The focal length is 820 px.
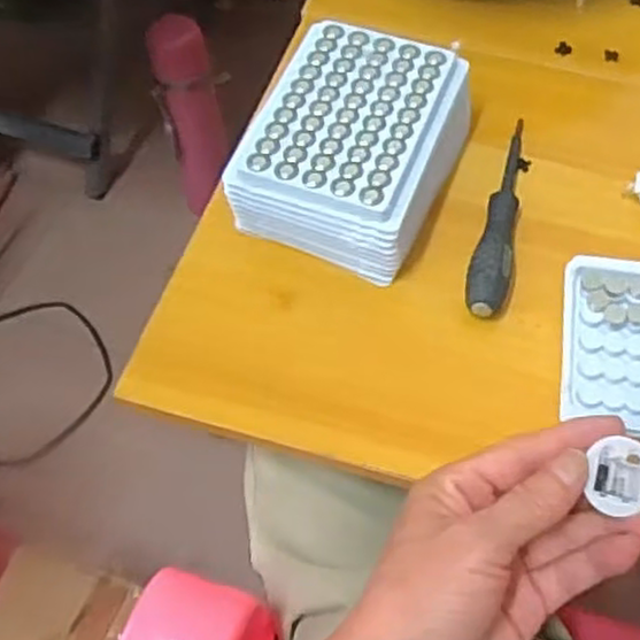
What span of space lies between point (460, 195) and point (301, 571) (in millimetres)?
221

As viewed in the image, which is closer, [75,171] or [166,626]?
[166,626]

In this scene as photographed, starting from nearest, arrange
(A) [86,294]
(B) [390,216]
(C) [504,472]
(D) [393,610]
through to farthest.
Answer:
(D) [393,610], (C) [504,472], (B) [390,216], (A) [86,294]

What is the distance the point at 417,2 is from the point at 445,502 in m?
0.344

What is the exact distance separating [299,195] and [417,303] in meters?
0.089

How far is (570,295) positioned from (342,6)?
0.249 metres

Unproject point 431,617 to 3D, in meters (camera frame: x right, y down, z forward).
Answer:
(0.042, 0.110, 0.307)

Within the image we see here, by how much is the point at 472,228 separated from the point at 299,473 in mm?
164

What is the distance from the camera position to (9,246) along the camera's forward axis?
1011mm

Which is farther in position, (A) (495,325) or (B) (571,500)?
(A) (495,325)

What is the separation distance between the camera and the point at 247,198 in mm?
430

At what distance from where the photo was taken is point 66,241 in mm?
1036

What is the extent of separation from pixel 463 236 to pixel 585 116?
0.123m

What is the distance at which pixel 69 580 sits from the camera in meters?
0.720

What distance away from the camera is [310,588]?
0.415m

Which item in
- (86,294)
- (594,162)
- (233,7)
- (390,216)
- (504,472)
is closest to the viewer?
(504,472)

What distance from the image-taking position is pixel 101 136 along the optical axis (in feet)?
3.336

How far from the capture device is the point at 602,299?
0.416m

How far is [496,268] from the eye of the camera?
16.61 inches

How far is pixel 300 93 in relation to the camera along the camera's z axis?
1.445 ft

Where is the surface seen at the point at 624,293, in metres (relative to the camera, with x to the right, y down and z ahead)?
(0.158, -0.014, 0.416)

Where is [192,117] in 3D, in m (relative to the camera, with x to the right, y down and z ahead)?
(-0.131, -0.211, 0.870)

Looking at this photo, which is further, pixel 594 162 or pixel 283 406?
pixel 594 162
